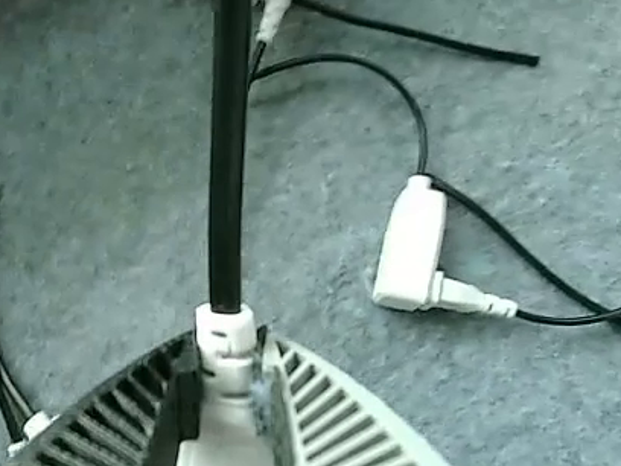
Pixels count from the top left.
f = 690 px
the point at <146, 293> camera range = 32.2 cm.
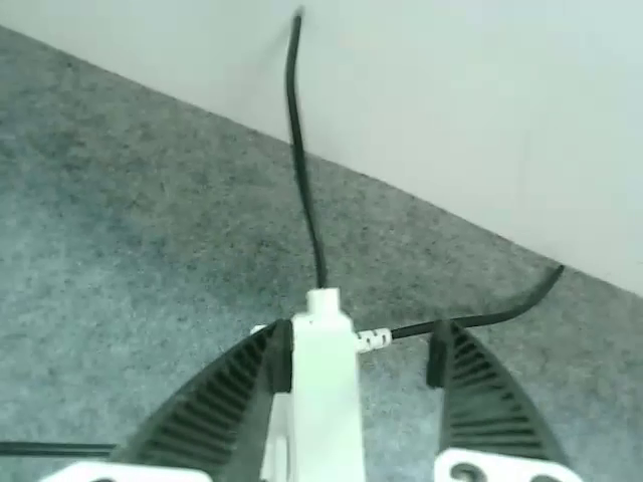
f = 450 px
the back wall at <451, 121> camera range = 22.7 cm.
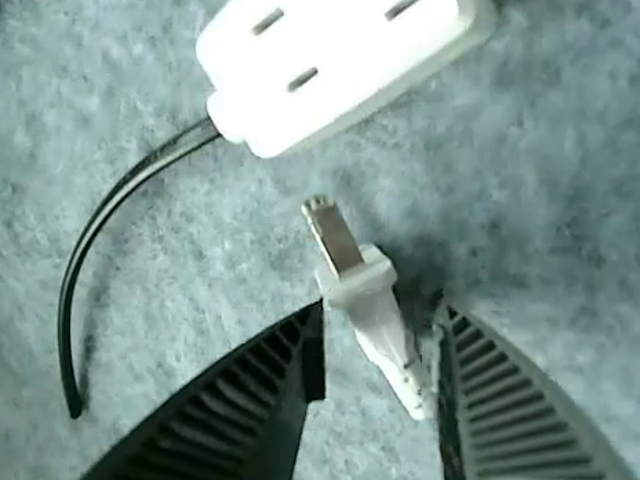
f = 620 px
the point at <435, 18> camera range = 9.5 cm.
